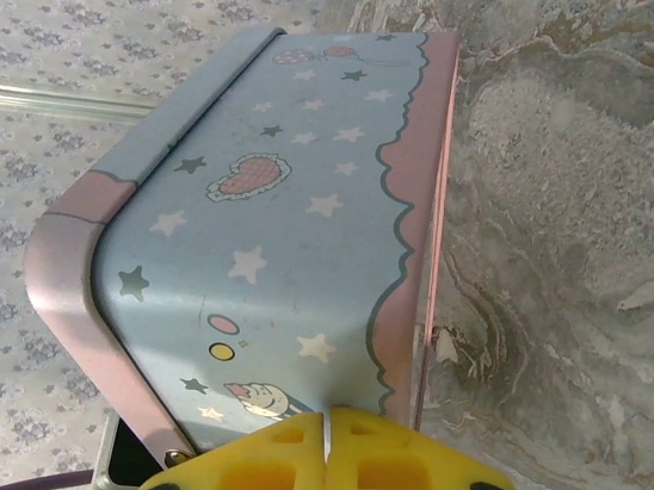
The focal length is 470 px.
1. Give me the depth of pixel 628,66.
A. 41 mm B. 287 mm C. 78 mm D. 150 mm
D. 150 mm
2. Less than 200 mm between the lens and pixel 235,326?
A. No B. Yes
B. Yes
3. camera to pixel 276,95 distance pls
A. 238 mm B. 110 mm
B. 110 mm
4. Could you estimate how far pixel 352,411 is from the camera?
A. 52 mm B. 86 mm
B. 86 mm
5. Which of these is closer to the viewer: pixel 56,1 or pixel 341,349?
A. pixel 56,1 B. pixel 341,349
B. pixel 341,349
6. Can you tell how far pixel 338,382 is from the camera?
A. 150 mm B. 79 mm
B. 79 mm
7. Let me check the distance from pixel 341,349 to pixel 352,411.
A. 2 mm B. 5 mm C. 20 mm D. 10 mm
C. 20 mm
